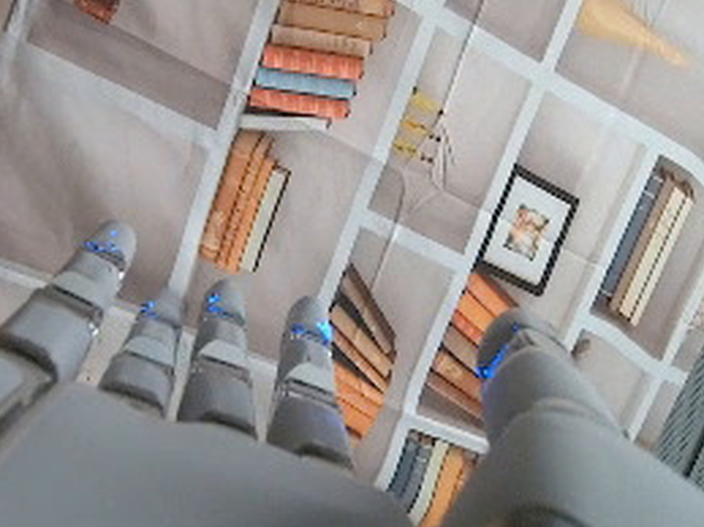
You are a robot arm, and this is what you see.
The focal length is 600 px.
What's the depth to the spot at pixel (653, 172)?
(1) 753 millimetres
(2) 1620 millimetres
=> 1
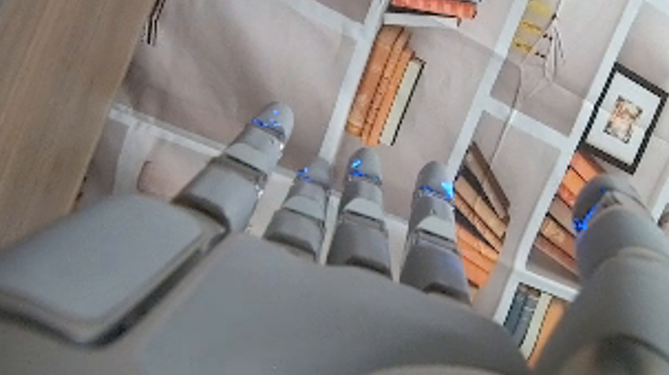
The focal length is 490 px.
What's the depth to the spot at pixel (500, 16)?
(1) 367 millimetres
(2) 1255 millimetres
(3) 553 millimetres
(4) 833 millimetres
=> 3
